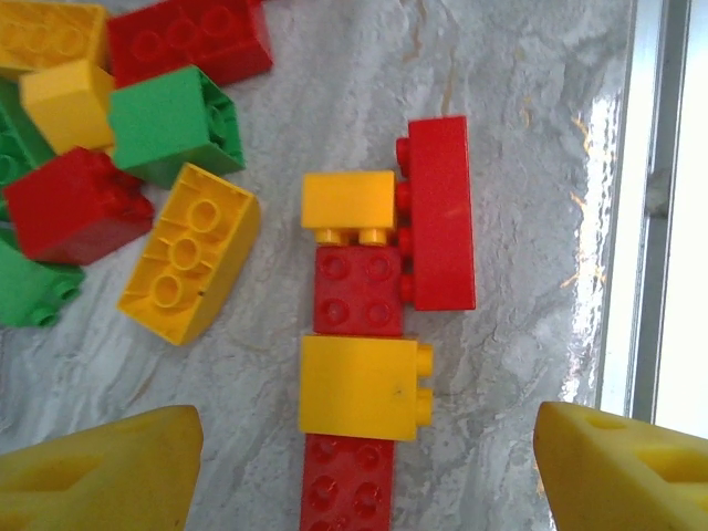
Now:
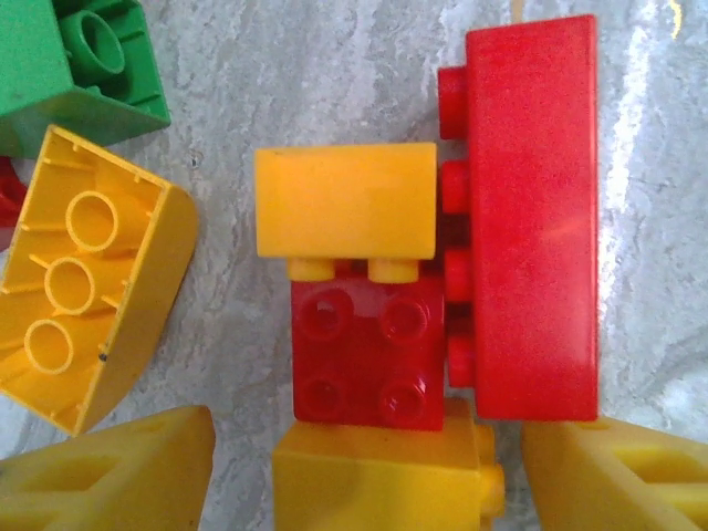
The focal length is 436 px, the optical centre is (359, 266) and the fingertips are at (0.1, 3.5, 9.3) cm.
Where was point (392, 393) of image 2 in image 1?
[371, 310]
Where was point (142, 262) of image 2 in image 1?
[231, 238]
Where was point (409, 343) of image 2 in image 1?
[381, 279]
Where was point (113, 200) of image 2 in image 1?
[217, 204]
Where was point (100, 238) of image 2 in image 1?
[207, 225]
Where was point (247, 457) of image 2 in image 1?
[276, 380]
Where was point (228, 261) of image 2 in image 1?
[274, 250]
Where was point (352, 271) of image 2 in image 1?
[350, 241]
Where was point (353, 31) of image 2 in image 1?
[355, 120]
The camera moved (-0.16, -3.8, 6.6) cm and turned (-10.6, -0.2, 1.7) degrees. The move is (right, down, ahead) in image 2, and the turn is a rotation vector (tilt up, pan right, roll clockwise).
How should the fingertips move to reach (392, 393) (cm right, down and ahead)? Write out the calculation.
Match in image 1: (371, 310)
Lens distortion: small
Without the rotation = (371, 310) rotated by (10.6, 0.2, -1.7) degrees = (373, 229)
Parallax in y = 229 − 393 = -164 px
Pixels from centre = 229 − 266 = -37 px
Depth = (focal length × move down − pixels from centre × move ahead) / parallax = (436 × (-3.8) − (-37) × 6.6) / (-164) = (-1656.8 − (-244.2)) / (-164) = -1412.6 / (-164) = 8.6 cm
Right of the camera = (x − centre x) × depth / focal length = (392 − 359) × 8.6 / 436 = 0.7 cm
Down from the camera = (y − centre y) × depth / focal length = (393 − 266) × 8.6 / 436 = 2.5 cm
From the fingertips = (right, down, depth) − fingertips = (0.7, 2.5, 8.6) − (0.1, 3.5, 9.3) = (0.6, -1.0, -0.7) cm
If I closed now, would that point be between the fingertips? maybe
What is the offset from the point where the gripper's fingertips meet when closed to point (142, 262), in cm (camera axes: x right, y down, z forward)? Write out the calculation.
Match in image 1: (231, 238)
Lens distortion: small
Without the rotation = (231, 238) rotated by (10.6, 0.2, -1.7) degrees = (227, 159)
Parallax in y = 159 − 262 = -103 px
Pixels from centre = 159 − 266 = -107 px
Depth = (focal length × move down − pixels from centre × move ahead) / parallax = (436 × (-3.8) − (-107) × 6.6) / (-103) = (-1656.8 − (-706.2)) / (-103) = -950.6 / (-103) = 9.2 cm
Right of the camera = (x − centre x) × depth / focal length = (142 − 359) × 9.2 / 436 = -4.6 cm
Down from the camera = (y − centre y) × depth / focal length = (262 − 266) × 9.2 / 436 = -0.1 cm
From the fingertips = (right, down, depth) − fingertips = (-4.6, -0.1, 9.2) − (0.1, 3.5, 9.3) = (-4.7, -3.6, -0.1) cm
If I closed now, would that point be between the fingertips? no
